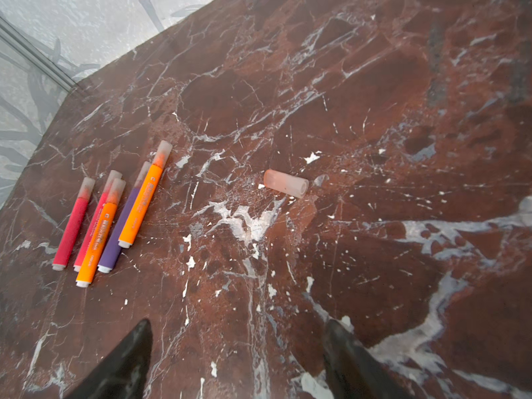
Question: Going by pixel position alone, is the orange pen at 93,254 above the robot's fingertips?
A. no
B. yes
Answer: B. yes

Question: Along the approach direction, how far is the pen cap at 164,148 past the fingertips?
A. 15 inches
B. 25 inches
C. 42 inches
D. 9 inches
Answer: D. 9 inches

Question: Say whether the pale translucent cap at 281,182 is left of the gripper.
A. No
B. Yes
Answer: A. No

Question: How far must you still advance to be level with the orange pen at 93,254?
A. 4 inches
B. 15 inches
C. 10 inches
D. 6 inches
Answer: D. 6 inches

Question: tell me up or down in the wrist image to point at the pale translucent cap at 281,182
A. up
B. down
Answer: A. up

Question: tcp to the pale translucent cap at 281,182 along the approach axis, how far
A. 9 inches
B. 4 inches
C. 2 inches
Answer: B. 4 inches

